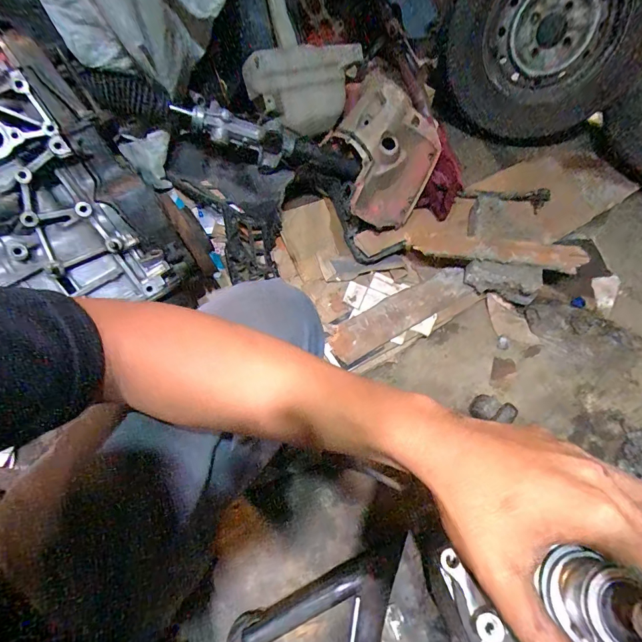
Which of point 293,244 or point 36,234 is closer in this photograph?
point 36,234

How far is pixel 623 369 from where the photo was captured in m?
0.867

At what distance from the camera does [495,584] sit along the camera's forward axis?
0.627ft

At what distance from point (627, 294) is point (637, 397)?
28.2 cm

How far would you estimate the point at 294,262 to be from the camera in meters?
0.923

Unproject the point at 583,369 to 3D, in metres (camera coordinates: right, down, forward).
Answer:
(0.603, 0.111, 0.865)

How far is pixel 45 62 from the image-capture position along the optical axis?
1.705 feet

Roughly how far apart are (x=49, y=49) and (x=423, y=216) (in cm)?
81.2

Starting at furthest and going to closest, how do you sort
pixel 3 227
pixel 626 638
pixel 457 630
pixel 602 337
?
pixel 602 337 → pixel 3 227 → pixel 457 630 → pixel 626 638

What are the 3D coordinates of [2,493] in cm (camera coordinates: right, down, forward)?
(-32.5, 17.6, 38.4)

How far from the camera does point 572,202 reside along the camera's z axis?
3.537 ft

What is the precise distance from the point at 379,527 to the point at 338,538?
3.16 inches

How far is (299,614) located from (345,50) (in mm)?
1122

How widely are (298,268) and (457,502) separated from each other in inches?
29.88

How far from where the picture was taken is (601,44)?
103.3cm

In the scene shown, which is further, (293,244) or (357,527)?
(293,244)

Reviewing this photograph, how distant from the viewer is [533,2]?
3.276ft

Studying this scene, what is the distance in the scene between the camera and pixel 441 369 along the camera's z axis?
0.857 metres

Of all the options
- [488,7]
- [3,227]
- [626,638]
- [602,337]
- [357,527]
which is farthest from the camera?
[488,7]

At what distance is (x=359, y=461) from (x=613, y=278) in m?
0.831

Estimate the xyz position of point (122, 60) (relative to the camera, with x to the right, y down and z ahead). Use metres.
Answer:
(-0.371, -0.486, 0.701)

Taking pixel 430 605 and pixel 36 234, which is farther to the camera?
pixel 36 234

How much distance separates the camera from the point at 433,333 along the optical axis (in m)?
0.886
